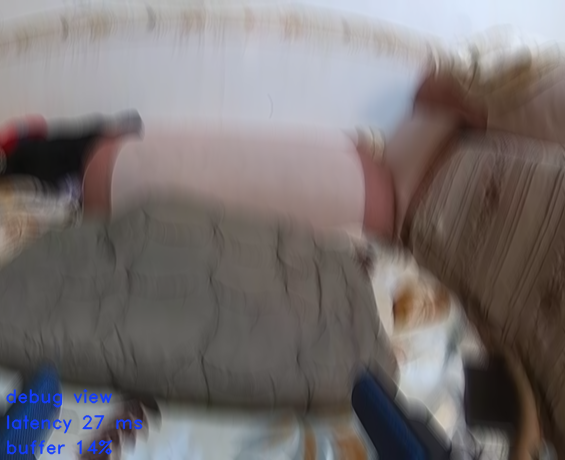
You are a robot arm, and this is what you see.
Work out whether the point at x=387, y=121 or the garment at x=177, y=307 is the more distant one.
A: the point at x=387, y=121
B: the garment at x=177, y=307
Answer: A
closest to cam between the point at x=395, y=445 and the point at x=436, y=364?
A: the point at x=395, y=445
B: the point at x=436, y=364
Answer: A
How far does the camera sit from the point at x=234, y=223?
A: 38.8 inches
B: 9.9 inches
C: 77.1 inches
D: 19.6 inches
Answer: D
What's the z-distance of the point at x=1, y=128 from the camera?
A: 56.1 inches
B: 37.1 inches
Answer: B
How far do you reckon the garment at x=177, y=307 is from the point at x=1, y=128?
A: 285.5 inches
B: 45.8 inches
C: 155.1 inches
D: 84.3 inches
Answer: B
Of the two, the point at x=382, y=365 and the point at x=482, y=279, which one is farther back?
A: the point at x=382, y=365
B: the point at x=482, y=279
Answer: B
